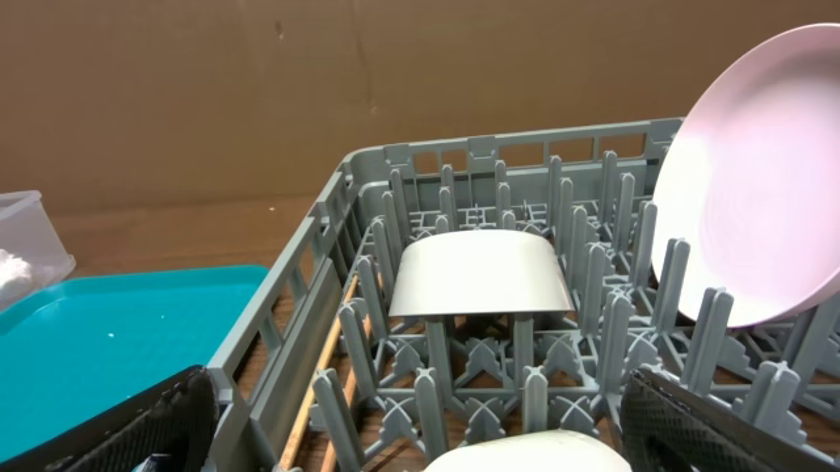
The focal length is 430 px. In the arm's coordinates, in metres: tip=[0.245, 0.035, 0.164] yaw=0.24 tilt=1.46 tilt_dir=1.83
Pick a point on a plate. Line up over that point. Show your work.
Plate: pixel (748, 184)
Where the gripper would land: below the picture
Gap right in the picture ≈ 0.222 m
Gap up in the picture ≈ 0.207 m
Picture right, in the arm's axes = (cos(yaw), sin(yaw)) = (cos(0.24), sin(0.24)) = (0.971, 0.238)
Picture up, in the arm's axes = (-sin(yaw), cos(yaw)) = (-0.238, 0.971)
Move = gap right · picture right + gap up · picture up = 0.222 · (0.971, 0.238) + 0.207 · (-0.238, 0.971) = (0.166, 0.254) m
Goal = tip + move = (0.245, 0.035) + (0.166, 0.254) = (0.411, 0.289) m
Distance to move = √(0.166² + 0.254²) = 0.303 m
Lined up before moving (within 0.02 m)? 0.303 ≥ 0.02, so no
